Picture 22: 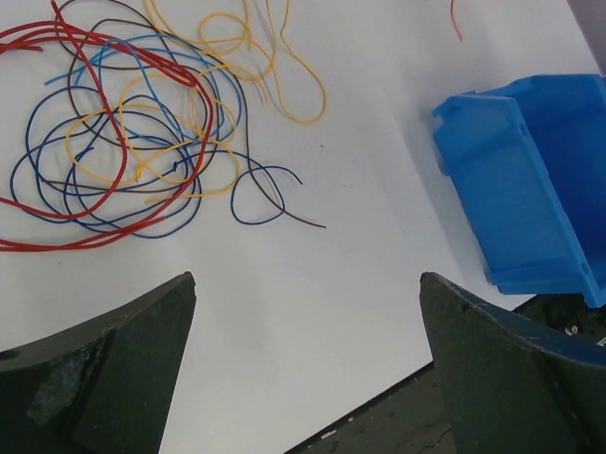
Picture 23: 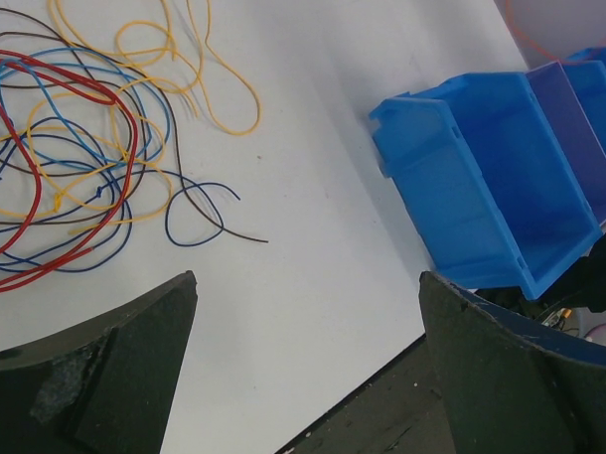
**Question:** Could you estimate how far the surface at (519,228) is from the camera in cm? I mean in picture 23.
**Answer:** 48.2 centimetres

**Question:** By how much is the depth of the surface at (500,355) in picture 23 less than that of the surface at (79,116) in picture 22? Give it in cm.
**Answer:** 24.2 centimetres

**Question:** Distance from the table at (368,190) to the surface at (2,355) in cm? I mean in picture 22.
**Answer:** 36.4 centimetres

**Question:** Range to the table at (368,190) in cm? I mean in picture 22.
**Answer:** 40.9 centimetres

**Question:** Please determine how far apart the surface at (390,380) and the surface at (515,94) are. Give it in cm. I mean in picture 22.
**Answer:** 35.9 centimetres

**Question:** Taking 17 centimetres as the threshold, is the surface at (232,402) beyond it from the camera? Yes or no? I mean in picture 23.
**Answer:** yes

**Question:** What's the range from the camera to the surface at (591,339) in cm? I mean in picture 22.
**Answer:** 46.2 centimetres

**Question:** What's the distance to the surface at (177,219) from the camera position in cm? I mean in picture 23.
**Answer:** 34.2 centimetres

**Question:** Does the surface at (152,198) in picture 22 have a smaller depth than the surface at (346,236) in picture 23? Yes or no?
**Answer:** yes

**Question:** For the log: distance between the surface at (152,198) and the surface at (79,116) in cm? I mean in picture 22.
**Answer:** 9.0 centimetres

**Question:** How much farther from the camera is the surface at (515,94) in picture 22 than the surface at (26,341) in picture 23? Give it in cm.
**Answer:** 17.5 centimetres

